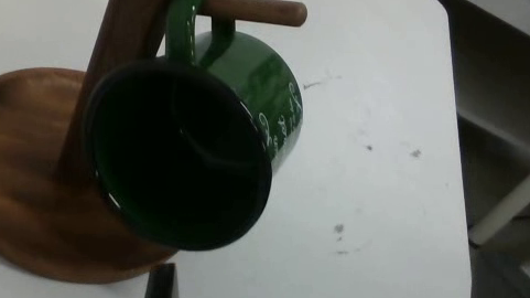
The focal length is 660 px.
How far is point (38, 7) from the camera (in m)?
0.473
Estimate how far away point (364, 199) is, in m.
0.487
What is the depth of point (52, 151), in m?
0.373
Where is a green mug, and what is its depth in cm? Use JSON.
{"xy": [192, 127], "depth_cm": 36.3}
